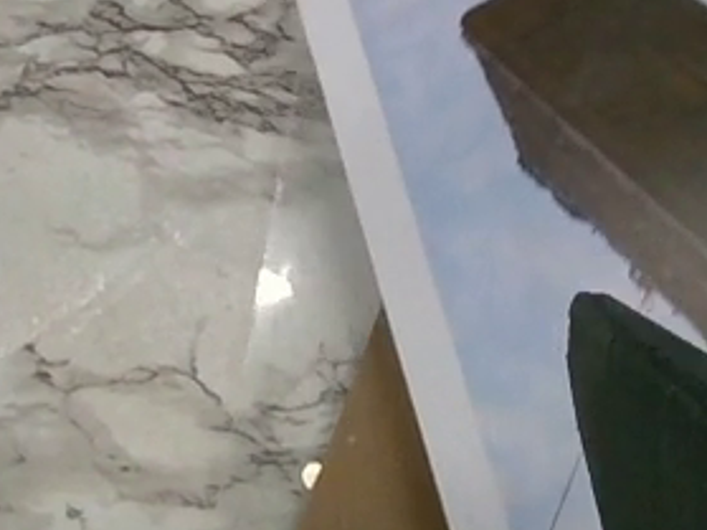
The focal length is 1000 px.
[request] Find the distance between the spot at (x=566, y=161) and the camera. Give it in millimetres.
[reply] 303 mm
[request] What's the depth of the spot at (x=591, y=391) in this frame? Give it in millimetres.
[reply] 140 mm
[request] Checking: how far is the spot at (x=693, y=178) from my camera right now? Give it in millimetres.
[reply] 298 mm
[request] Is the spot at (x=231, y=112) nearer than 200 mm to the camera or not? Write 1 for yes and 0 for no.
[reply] 0
